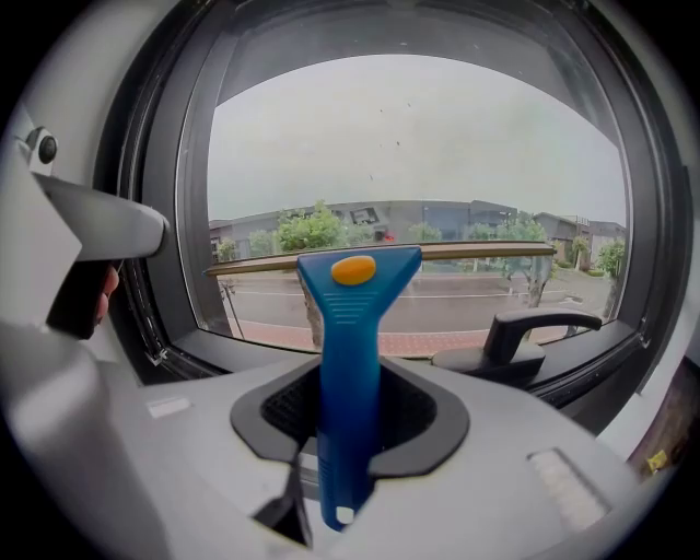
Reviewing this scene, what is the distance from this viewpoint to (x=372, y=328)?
0.084 m

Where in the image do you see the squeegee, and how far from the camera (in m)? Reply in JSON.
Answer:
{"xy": [353, 317], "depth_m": 0.085}

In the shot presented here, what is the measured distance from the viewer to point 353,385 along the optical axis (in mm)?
72

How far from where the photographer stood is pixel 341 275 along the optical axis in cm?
9.8

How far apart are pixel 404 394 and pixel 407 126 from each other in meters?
0.983

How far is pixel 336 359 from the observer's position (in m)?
0.078

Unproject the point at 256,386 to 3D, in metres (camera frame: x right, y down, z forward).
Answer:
(-0.038, 0.044, 0.053)

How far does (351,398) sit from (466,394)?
0.050 meters

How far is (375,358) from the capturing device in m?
0.082

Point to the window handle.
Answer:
[506,337]

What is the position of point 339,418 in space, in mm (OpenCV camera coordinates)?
(-6, 67, 64)

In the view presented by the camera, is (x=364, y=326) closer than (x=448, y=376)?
No

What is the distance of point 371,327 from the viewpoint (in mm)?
85

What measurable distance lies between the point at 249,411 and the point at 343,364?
0.048 meters

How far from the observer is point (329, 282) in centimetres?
9.8

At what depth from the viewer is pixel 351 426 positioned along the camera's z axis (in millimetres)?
62

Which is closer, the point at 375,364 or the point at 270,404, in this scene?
the point at 270,404
